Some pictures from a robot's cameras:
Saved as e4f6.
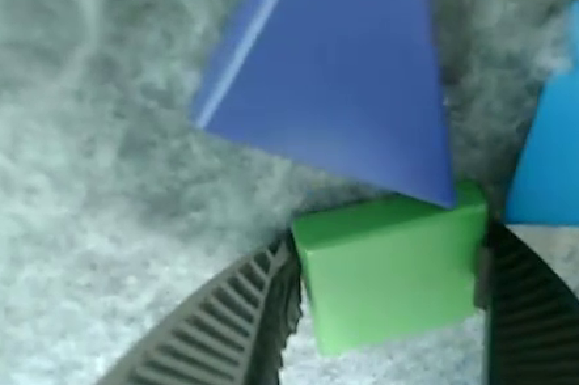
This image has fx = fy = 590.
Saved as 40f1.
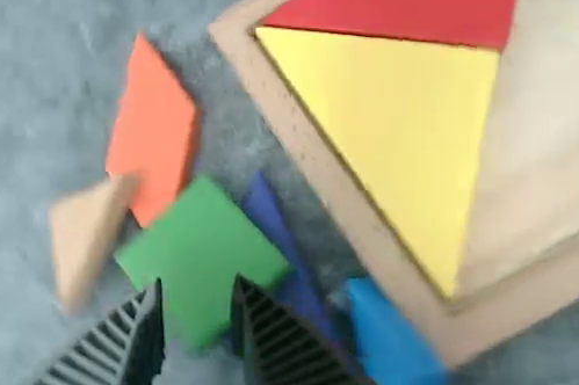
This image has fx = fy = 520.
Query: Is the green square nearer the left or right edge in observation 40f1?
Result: left
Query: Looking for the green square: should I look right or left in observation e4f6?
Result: right
